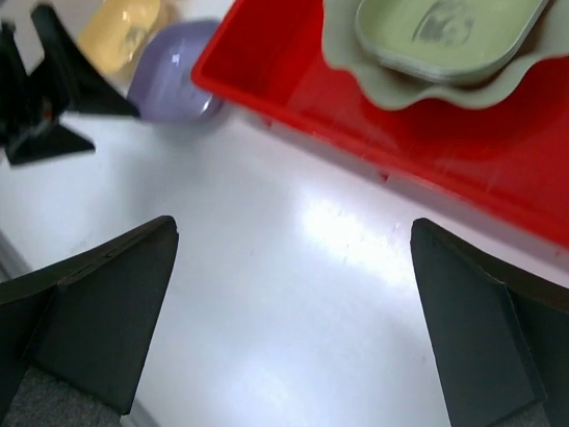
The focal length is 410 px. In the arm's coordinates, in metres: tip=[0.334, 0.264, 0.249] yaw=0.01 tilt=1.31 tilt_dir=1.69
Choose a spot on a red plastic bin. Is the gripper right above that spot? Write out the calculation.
Red plastic bin: at (540, 160)
Where the gripper would land: (411, 298)
Gap right in the picture ≈ 0.115 m
Gap up in the picture ≈ 0.100 m
Picture right, in the arm's axes = (cos(yaw), sin(yaw)) = (cos(0.01), sin(0.01)) = (1.000, 0.010)
Picture up, in the arm's axes = (-sin(yaw), cos(yaw)) = (-0.010, 1.000)
Move = gap right × picture right + gap up × picture up = 0.115 × (1.000, 0.010) + 0.100 × (-0.010, 1.000) = (0.114, 0.101) m
Goal = tip + move = (0.334, 0.264) + (0.114, 0.101) = (0.448, 0.365) m
Length of the move = √(0.114² + 0.101²) = 0.152 m
Lined up (within 0.02 m)? 0.152 ≥ 0.02, so no
